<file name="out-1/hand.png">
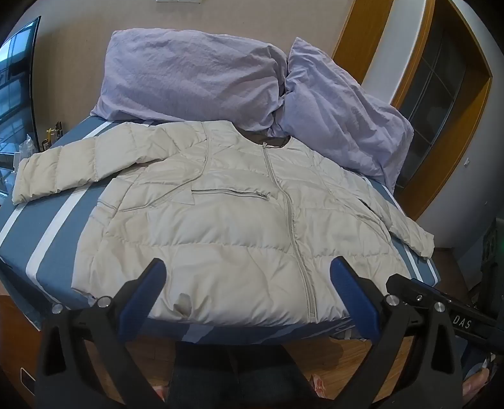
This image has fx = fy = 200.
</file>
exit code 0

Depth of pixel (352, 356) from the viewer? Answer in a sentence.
Pixel (352, 356) lies at roughly 699 mm from the camera.

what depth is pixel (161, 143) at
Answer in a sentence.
Along the camera's viewing axis, pixel (161, 143) is 371 mm out.

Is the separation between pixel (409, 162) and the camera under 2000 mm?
Yes

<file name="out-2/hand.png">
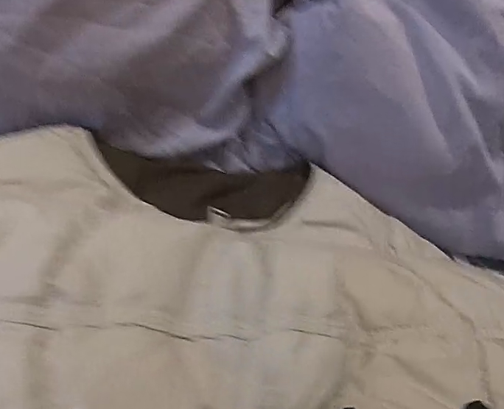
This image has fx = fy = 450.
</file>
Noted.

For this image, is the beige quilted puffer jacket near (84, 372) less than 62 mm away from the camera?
No

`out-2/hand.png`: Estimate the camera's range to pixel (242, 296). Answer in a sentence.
From the lens, pixel (242, 296) is about 204 mm away.

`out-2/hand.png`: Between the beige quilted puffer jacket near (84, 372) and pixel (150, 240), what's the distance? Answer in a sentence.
Pixel (150, 240) lies at a distance from the beige quilted puffer jacket near (84, 372) of about 73 mm.

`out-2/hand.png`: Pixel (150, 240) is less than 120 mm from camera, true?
No

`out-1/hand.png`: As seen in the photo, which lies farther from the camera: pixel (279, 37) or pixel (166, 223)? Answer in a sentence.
In terms of distance to the camera, between pixel (279, 37) and pixel (166, 223) the larger belongs to pixel (279, 37).

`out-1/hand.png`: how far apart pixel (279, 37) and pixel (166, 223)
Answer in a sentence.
The vector from pixel (279, 37) to pixel (166, 223) has a length of 686 mm.

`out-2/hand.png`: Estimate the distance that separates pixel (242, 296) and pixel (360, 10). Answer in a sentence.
A string stretched from pixel (242, 296) to pixel (360, 10) would measure 274 mm.

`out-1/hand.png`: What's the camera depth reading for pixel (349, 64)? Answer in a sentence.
The range from the camera to pixel (349, 64) is 546 mm.

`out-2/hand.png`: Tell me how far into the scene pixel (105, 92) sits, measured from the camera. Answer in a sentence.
The depth of pixel (105, 92) is 326 mm.

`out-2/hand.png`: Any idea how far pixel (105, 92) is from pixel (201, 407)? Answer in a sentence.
distance from pixel (105, 92) to pixel (201, 407) is roughly 251 mm

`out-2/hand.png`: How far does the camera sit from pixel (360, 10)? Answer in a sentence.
The depth of pixel (360, 10) is 353 mm.

